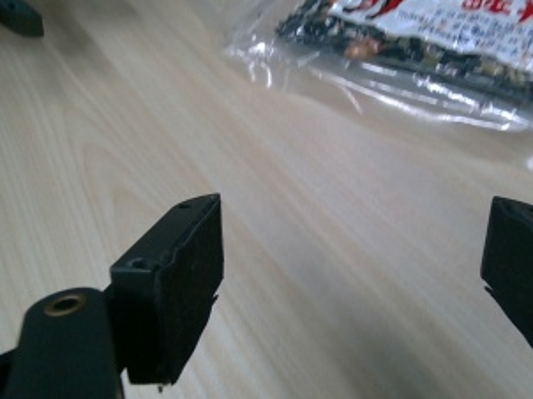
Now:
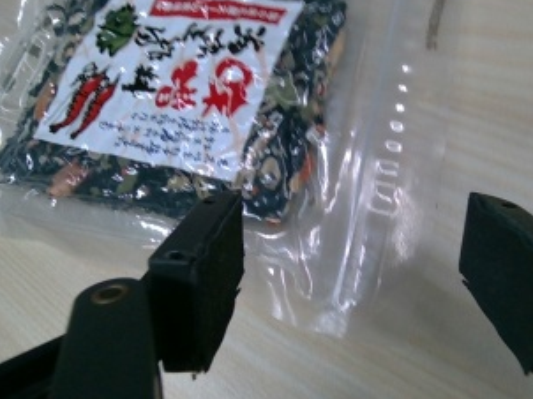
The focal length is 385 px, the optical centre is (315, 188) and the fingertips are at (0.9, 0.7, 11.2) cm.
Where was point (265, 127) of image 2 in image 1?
out of view
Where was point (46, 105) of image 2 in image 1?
out of view
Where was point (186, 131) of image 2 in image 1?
[500, 30]
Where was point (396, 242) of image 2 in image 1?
out of view
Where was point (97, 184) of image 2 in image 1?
[397, 56]
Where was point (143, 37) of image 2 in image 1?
out of view
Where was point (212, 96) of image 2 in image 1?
[529, 9]
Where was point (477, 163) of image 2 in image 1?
out of view
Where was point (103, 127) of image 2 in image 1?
[403, 16]
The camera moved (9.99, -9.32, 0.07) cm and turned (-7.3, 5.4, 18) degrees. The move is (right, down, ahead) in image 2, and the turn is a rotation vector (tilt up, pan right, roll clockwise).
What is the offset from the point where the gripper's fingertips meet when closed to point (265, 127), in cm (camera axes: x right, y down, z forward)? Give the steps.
Match in image 1: out of view, so can't triangulate
Depth by eye ≈ 16.9 cm
Right of the camera = (x − centre x) × depth / focal length = (265 − 315) × 16.9 / 385 = -2.2 cm
Down from the camera = (y − centre y) × depth / focal length = (127 − 188) × 16.9 / 385 = -2.7 cm
Offset = (right, down, depth) − fingertips = (-2.2, -2.7, 16.9) − (0.9, 0.7, 11.2) = (-3.1, -3.4, 5.7) cm
Between the fingers? no
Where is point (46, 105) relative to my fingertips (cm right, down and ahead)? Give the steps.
Match in image 1: out of view, so can't triangulate
Depth by eye ≈ 20.8 cm
Right of the camera ≈ -14.7 cm
Down from the camera ≈ -4.6 cm
Offset = (right, down, depth) − fingertips = (-14.7, -4.6, 20.8) − (0.9, 0.7, 11.2) = (-15.6, -5.3, 9.6) cm
Between the fingers? no
